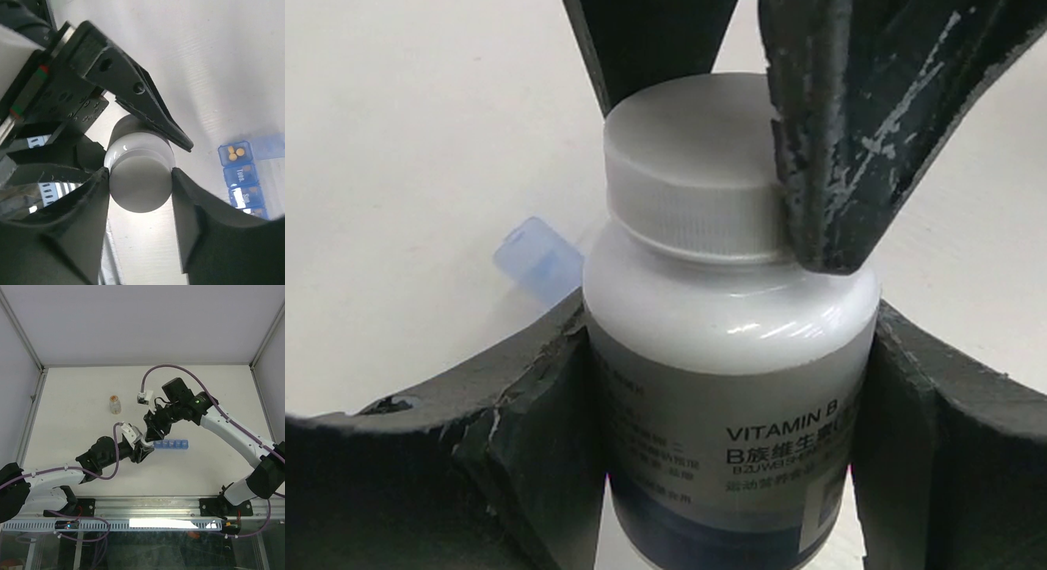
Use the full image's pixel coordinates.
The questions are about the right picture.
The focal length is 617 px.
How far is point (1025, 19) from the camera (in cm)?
6.7
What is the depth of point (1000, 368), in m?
0.289
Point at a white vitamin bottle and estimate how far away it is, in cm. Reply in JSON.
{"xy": [728, 370], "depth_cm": 8.4}
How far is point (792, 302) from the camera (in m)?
0.086
